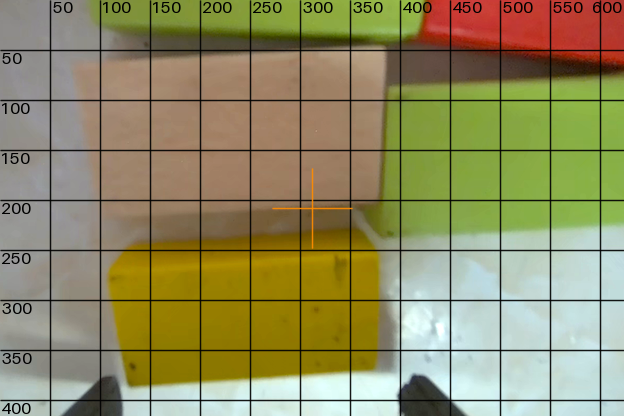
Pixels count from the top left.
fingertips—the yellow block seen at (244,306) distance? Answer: 3.1 cm
